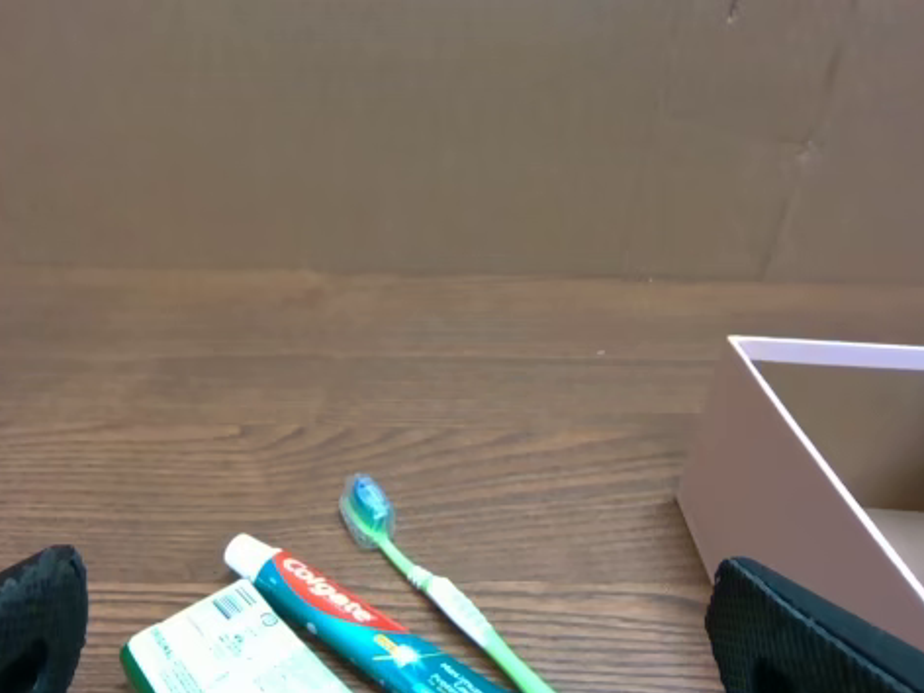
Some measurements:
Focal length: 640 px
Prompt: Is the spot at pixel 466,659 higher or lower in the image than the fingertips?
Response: The spot at pixel 466,659 is lower in the image.

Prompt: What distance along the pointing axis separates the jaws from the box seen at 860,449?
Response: 21 cm along the approach axis.

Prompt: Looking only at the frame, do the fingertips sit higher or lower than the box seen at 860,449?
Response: In the frame, the fingertips appear lower than the box seen at 860,449.

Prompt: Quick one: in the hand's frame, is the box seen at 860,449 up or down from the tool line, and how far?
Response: For the arm to point straight at the box seen at 860,449, its up/down shift in the gripper frame is 12 cm down.

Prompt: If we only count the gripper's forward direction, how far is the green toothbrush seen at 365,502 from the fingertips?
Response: About 19 cm, forward only.

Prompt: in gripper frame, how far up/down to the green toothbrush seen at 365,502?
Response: The up/down move of the end effector in its own frame that lines it up with the green toothbrush seen at 365,502 is 14 cm down.

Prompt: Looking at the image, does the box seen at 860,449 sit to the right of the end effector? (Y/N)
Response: Y

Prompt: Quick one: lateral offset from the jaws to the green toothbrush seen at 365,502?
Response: For the green toothbrush seen at 365,502: 2 cm left.

